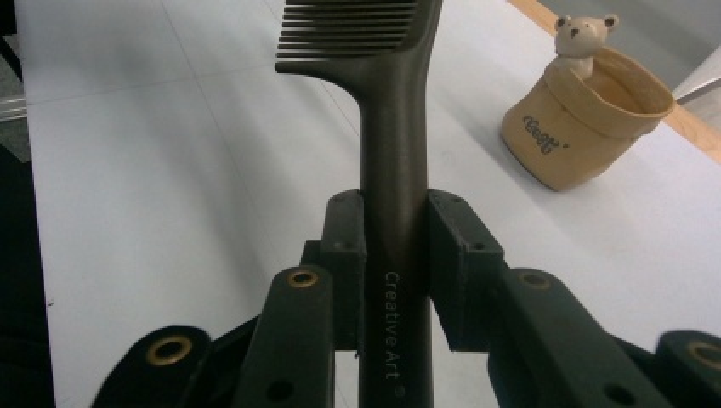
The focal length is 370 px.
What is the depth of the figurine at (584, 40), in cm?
23.4
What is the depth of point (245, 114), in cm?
27.2
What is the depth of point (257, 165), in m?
0.246
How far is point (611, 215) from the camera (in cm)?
27.5
